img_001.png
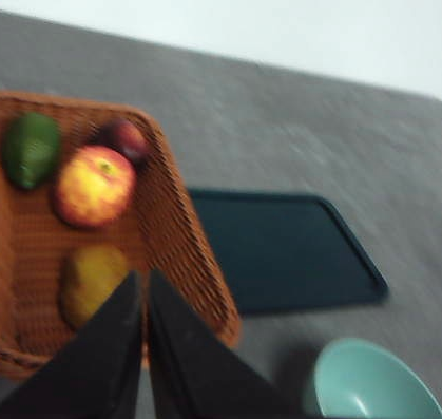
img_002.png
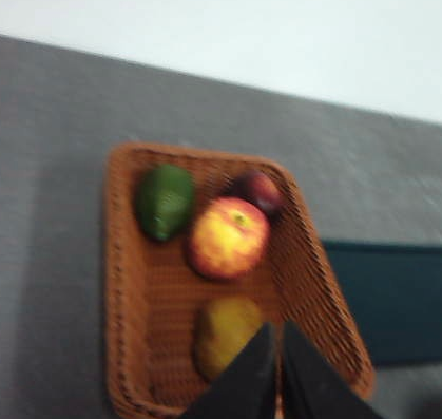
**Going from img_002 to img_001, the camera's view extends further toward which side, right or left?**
right

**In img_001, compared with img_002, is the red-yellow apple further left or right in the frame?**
left

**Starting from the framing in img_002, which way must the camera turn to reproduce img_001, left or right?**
right

